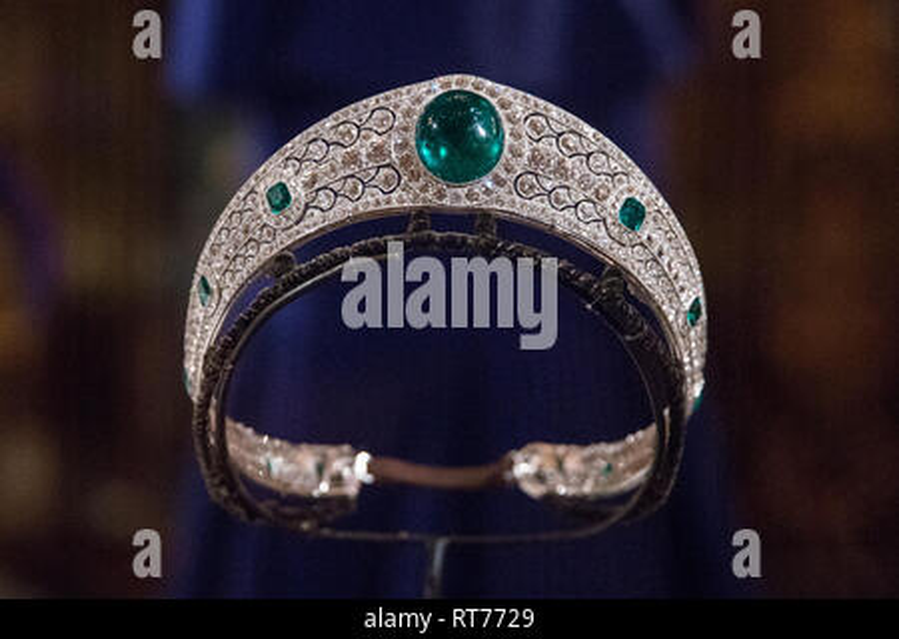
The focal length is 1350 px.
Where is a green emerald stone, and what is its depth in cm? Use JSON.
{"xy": [460, 136], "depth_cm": 42.4}
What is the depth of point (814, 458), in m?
0.543
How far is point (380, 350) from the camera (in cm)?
57.2
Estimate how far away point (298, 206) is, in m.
0.444
